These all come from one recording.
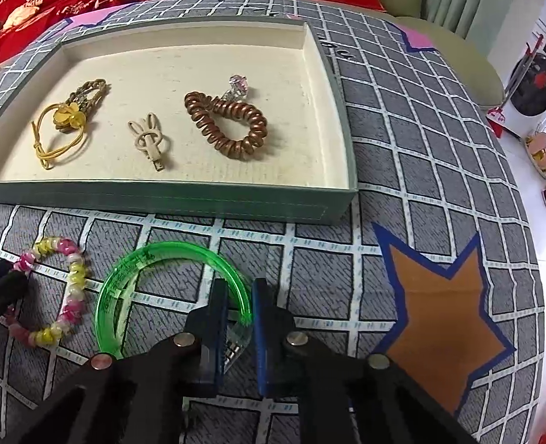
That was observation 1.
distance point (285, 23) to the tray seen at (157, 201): 21.8 centimetres
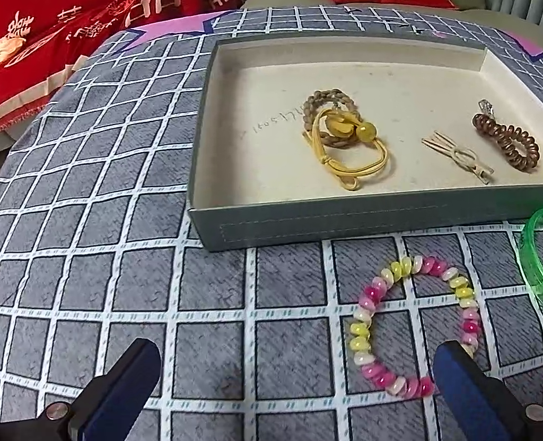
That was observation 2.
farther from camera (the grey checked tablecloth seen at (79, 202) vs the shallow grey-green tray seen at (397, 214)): the grey checked tablecloth
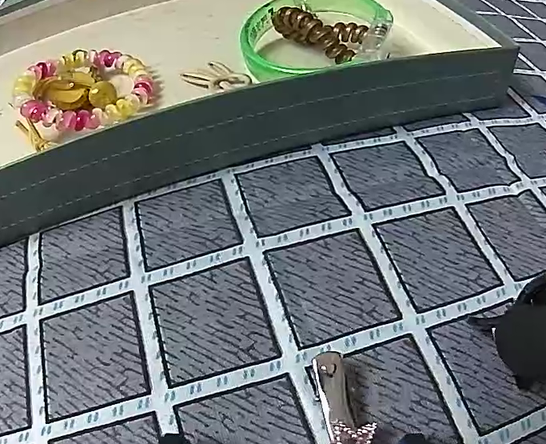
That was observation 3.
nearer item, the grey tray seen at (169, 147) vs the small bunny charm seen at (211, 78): the grey tray
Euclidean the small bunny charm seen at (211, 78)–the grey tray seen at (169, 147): 7.4 centimetres
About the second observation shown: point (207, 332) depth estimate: 14.3 centimetres
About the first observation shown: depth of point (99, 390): 4.8 centimetres
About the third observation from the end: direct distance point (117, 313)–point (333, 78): 20.1 centimetres
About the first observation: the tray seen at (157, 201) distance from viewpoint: 12.5 centimetres
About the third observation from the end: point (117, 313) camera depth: 11.2 centimetres
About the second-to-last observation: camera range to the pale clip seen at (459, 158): 19.2 centimetres
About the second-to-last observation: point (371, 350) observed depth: 13.1 centimetres
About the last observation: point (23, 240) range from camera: 17.4 centimetres
